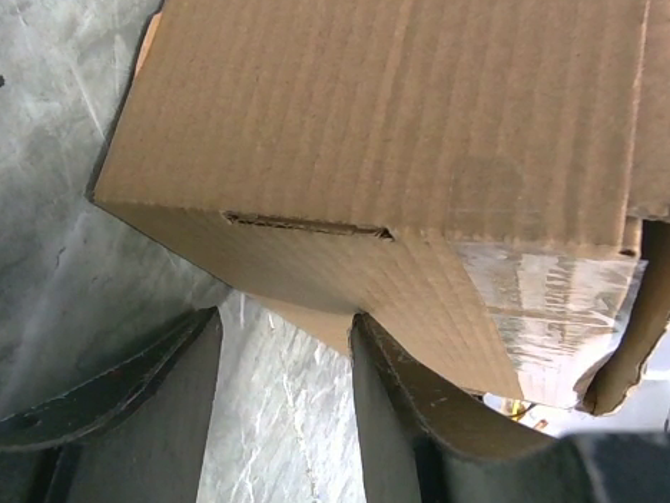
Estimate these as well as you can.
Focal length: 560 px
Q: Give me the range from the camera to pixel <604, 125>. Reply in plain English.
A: The distance from the camera to pixel <604, 125> is 8.3 centimeters.
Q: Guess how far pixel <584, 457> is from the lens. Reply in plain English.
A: The range from the camera to pixel <584, 457> is 3.4 centimeters.
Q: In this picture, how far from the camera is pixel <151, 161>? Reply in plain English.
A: Pixel <151, 161> sits 10.4 centimeters from the camera.
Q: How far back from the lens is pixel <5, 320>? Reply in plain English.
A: From the viewpoint of this photo, pixel <5, 320> is 9.6 centimeters away.
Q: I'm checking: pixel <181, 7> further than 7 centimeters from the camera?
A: Yes.
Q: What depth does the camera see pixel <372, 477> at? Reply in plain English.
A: The camera sees pixel <372, 477> at a depth of 10.4 centimeters.
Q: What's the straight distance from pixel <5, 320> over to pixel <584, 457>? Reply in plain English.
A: The 3D distance between pixel <5, 320> and pixel <584, 457> comes to 9.6 centimeters.
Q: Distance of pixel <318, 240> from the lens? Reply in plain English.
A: Pixel <318, 240> is at a depth of 10.0 centimeters.
